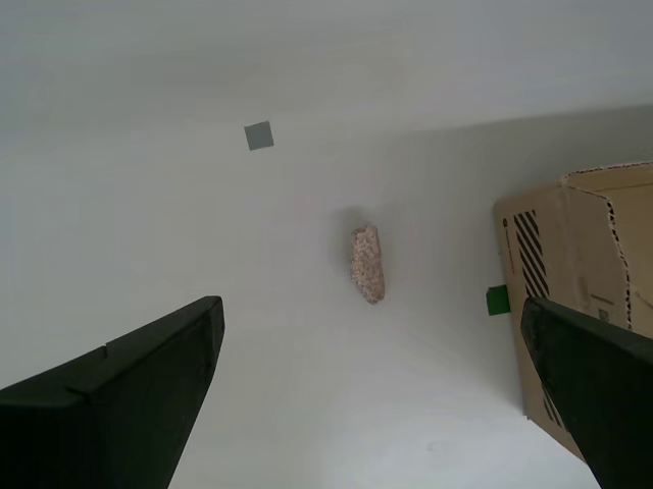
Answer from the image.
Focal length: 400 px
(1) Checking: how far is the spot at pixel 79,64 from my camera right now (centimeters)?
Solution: 36.3
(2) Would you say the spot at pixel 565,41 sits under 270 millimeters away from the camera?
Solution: No
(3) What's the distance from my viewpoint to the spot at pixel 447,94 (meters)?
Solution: 0.365
